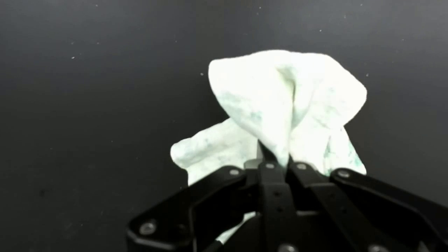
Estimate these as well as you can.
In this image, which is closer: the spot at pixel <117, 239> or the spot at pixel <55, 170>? The spot at pixel <117, 239>
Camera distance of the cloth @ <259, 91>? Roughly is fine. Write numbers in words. Six inches
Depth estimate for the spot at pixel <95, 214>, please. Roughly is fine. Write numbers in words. Eleven inches
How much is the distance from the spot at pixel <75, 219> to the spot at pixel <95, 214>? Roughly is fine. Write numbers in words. One inch
